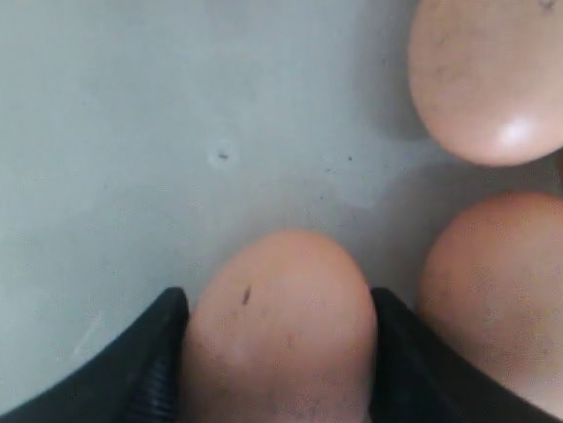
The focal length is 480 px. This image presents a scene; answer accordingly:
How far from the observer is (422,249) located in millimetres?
138

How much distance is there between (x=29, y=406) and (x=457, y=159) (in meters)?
0.113

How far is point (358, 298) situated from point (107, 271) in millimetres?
69

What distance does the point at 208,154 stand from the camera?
0.124m

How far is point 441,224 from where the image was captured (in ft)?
0.446

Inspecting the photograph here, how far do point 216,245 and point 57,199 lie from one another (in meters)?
0.042

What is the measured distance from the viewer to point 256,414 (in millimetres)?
89

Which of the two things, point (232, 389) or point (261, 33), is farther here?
point (261, 33)

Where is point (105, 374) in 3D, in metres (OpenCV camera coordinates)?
(-0.029, 0.026, 0.079)

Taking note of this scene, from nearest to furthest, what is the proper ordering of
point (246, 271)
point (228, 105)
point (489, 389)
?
point (489, 389), point (246, 271), point (228, 105)

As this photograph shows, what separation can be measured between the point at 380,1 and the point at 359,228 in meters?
0.060

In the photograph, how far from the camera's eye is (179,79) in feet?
0.389

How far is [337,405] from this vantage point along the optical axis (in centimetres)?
9.2

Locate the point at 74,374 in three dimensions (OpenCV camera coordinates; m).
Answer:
(-0.034, 0.027, 0.080)

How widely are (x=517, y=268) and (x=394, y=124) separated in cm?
5.0

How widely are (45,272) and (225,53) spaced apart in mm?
73

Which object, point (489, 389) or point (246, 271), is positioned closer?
point (489, 389)

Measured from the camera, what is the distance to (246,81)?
121mm

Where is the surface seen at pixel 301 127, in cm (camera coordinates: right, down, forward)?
(0.5, -2.2, 12.5)

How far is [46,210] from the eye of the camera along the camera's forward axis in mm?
122

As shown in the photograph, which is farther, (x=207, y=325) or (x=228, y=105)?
(x=228, y=105)

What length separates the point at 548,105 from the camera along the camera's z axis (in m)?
0.088

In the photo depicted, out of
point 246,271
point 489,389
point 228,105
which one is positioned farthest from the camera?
point 228,105
